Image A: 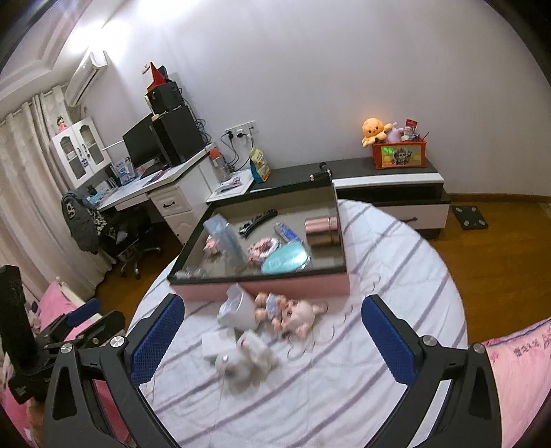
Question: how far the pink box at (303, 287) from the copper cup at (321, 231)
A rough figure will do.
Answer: Around 10 cm.

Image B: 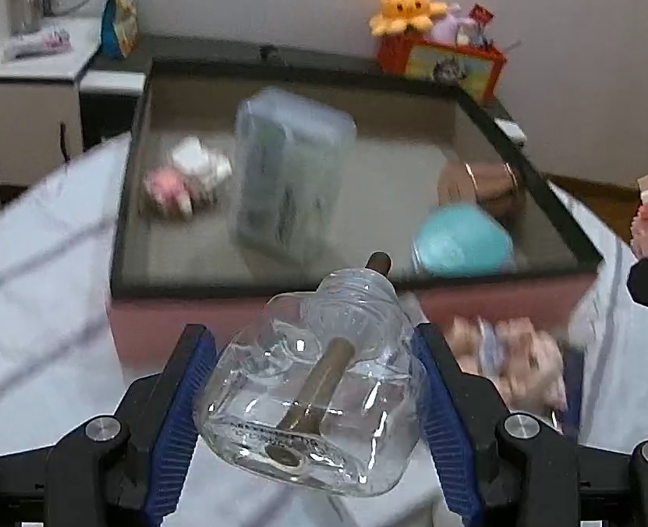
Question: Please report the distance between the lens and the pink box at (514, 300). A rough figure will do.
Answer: Around 25 cm.

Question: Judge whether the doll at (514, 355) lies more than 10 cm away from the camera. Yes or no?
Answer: Yes.

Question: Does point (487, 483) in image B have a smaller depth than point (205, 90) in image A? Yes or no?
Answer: Yes.

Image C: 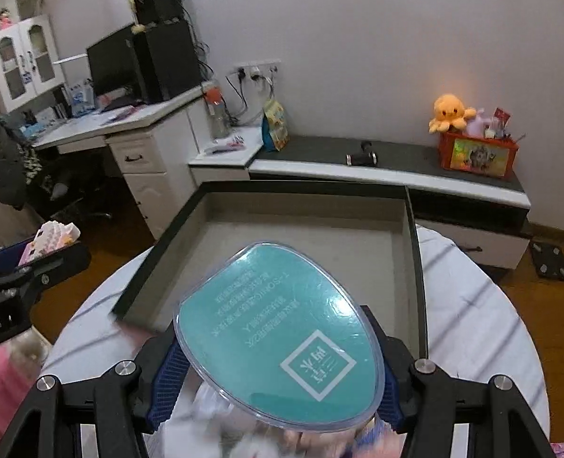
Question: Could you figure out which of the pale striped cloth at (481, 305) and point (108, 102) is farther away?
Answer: Point (108, 102).

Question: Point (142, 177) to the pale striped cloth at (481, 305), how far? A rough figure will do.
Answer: Around 132 cm.

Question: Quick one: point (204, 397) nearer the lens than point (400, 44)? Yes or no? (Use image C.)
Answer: Yes.

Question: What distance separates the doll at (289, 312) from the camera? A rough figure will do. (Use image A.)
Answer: Around 25 cm.

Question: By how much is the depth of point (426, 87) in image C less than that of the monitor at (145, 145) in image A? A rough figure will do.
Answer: 39 cm.

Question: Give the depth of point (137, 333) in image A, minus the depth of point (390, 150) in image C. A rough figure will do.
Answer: -112 cm.

